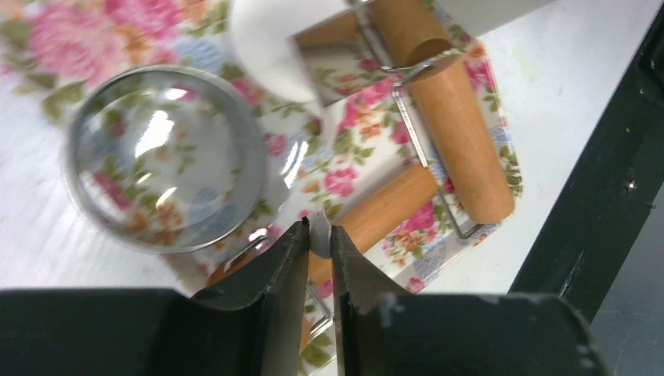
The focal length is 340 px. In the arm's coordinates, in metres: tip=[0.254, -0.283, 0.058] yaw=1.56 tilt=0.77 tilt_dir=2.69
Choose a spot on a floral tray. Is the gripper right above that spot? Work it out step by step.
Floral tray: pixel (74, 42)
Going straight down, the gripper lands at: (290, 206)
Offset right in the picture: about -0.092 m
Offset up in the picture: about 0.079 m
Picture right, in the arm's axes = (cos(yaw), sin(yaw)) = (cos(1.56), sin(1.56)) = (0.011, 1.000)
Picture up, in the arm's axes = (-sin(yaw), cos(yaw)) = (-1.000, 0.011)
Move = offset right * picture right + offset up * picture up = -0.092 * (0.011, 1.000) + 0.079 * (-1.000, 0.011) = (-0.080, -0.091) m
Goal = tip + move = (0.254, -0.283) + (-0.080, -0.091) = (0.174, -0.374) m
Length of the move = sqrt((-0.080)^2 + (-0.091)^2) = 0.121 m
Lined up (within 0.02 m)? 0.121 >= 0.02, so no
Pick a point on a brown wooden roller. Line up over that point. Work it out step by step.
Brown wooden roller: pixel (441, 89)
Going straight down, the gripper lands at: (290, 206)
Offset right in the picture: about 0.083 m
Offset up in the picture: about 0.065 m
Picture right, in the arm's axes = (cos(yaw), sin(yaw)) = (cos(1.56), sin(1.56)) = (0.011, 1.000)
Picture up, in the arm's axes = (-sin(yaw), cos(yaw)) = (-1.000, 0.011)
Move = offset right * picture right + offset up * picture up = 0.083 * (0.011, 1.000) + 0.065 * (-1.000, 0.011) = (-0.064, 0.084) m
Goal = tip + move = (0.254, -0.283) + (-0.064, 0.084) = (0.190, -0.199) m
Length of the move = sqrt((-0.064)^2 + 0.084^2) = 0.106 m
Lined up already (within 0.02 m)? 0.106 >= 0.02, so no
